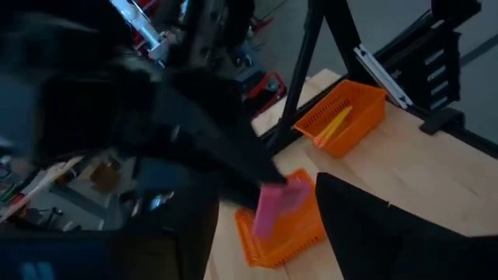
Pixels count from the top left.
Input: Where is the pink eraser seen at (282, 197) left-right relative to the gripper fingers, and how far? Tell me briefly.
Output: Should be 0.4 cm right.
